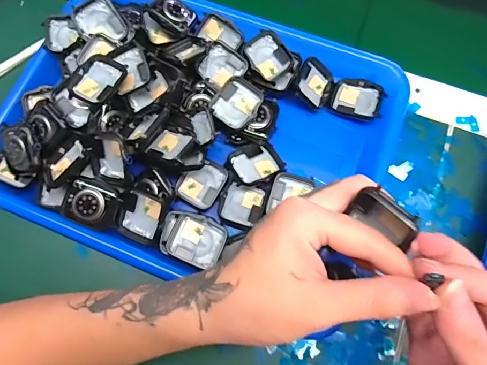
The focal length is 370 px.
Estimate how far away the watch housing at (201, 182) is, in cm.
33.0
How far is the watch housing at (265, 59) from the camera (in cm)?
34.6
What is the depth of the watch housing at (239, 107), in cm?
33.3
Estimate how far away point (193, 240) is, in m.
0.296
